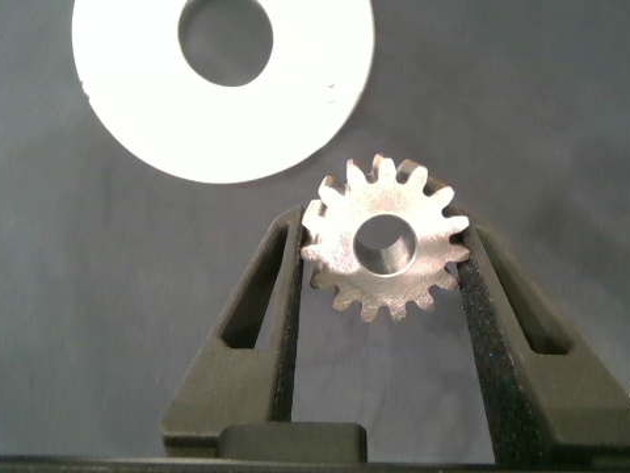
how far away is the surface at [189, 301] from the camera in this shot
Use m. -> I'd estimate 0.218 m.
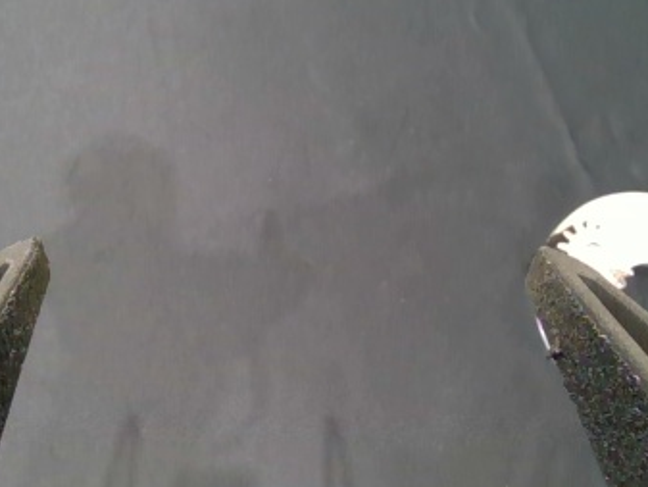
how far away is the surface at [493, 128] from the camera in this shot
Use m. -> I'd estimate 0.411 m.
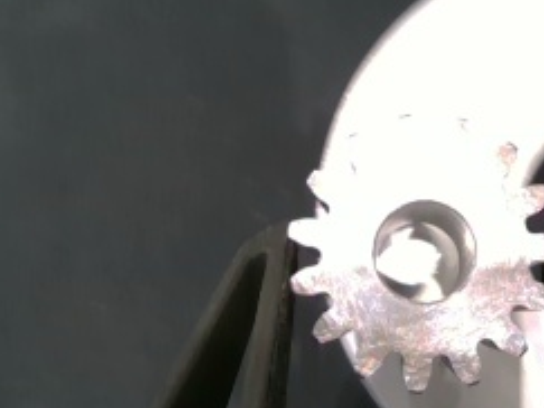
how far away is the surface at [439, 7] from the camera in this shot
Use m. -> I'd estimate 0.169 m.
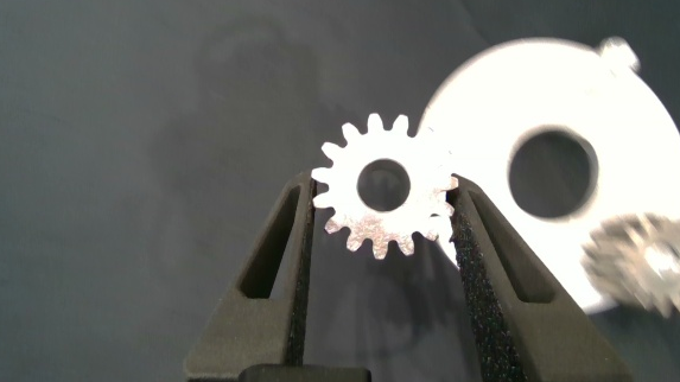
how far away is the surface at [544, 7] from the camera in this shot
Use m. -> I'd estimate 0.210 m.
